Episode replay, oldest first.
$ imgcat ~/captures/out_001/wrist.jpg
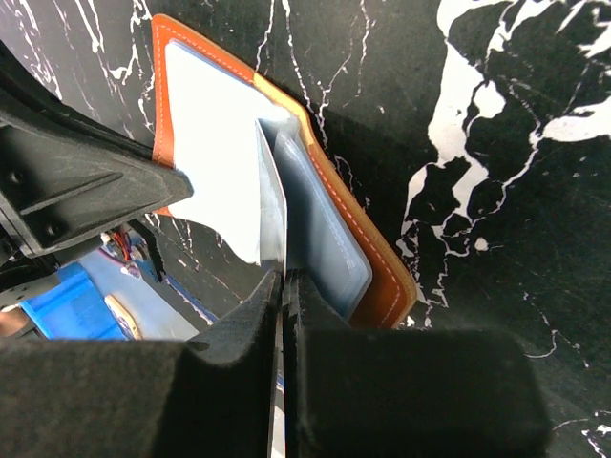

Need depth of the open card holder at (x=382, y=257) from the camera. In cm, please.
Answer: ~12.8 cm
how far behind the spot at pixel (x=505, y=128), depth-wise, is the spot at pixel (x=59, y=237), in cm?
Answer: ~10.1 cm
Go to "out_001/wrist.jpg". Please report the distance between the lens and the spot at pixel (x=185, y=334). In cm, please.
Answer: ~43.6 cm
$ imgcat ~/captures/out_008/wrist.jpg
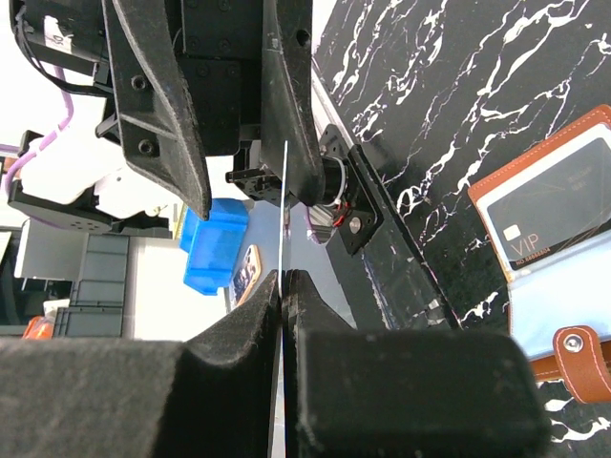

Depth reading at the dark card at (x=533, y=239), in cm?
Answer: ~25.3 cm
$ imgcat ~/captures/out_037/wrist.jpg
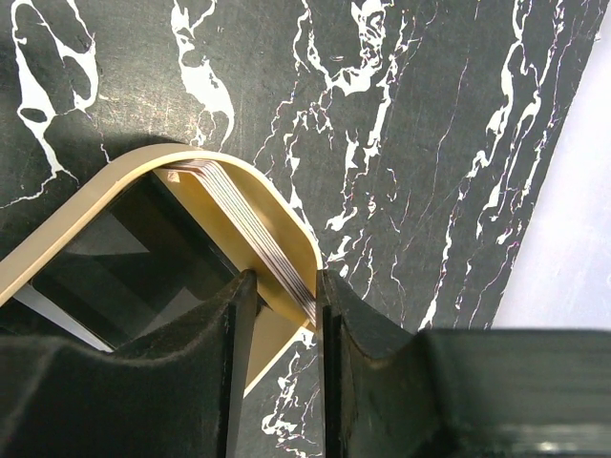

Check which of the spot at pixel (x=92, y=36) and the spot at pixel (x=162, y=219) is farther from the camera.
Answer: the spot at pixel (x=162, y=219)
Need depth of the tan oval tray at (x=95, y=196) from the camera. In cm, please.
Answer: ~11.6 cm
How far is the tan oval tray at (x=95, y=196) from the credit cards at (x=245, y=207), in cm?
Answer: ~4.7 cm
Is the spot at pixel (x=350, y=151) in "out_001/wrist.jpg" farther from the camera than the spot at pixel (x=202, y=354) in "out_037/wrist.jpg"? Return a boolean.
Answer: true
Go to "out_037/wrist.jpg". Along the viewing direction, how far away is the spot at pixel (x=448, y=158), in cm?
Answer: ~25.9 cm
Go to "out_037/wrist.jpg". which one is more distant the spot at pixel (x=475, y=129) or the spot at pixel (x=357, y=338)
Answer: the spot at pixel (x=475, y=129)
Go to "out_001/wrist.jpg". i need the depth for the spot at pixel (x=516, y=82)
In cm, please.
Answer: ~8.6 cm
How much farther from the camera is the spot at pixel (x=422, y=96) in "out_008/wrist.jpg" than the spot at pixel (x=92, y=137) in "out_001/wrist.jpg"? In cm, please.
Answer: 20.0 cm
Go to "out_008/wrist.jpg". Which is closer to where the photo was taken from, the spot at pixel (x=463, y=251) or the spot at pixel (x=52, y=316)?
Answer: the spot at pixel (x=463, y=251)
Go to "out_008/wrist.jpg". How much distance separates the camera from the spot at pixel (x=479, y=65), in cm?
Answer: ~32.3 cm
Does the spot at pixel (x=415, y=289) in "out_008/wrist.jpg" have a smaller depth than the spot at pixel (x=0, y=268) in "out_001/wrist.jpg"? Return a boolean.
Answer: false
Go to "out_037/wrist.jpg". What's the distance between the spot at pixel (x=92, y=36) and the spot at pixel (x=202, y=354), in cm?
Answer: ~12.7 cm
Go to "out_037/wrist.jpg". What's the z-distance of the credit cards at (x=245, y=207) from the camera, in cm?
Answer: ~13.4 cm
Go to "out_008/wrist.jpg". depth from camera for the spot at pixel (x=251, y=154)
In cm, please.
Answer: ~40.9 cm
